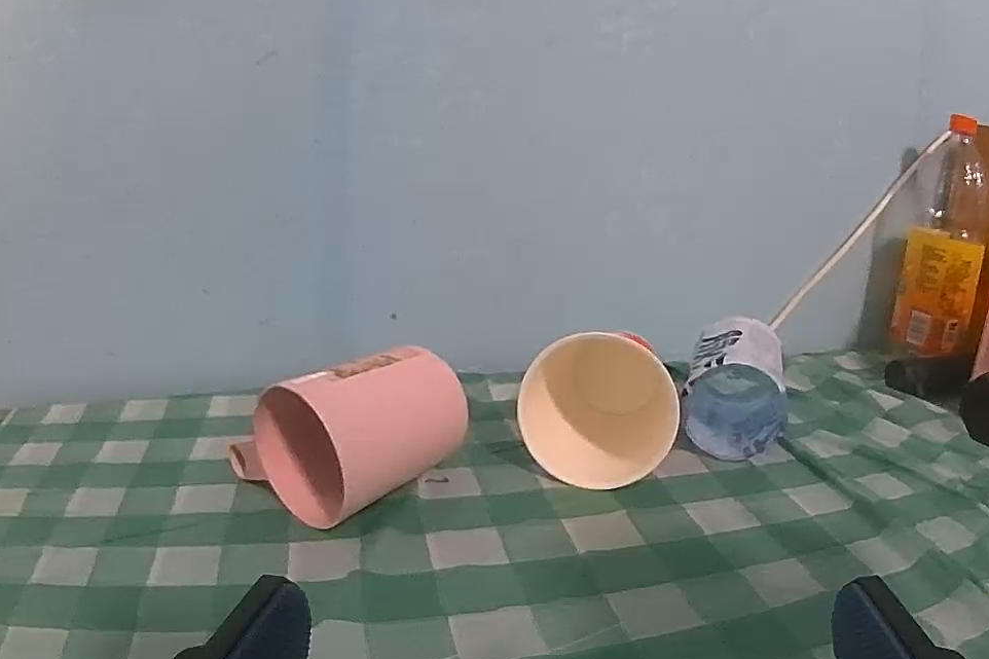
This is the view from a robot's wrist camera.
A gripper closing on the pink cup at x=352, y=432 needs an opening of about 2.6 inches.
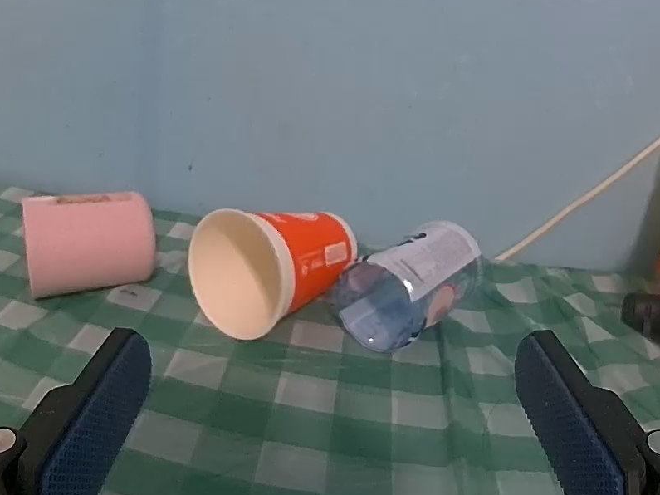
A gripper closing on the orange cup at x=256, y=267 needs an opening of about 4.1 inches.
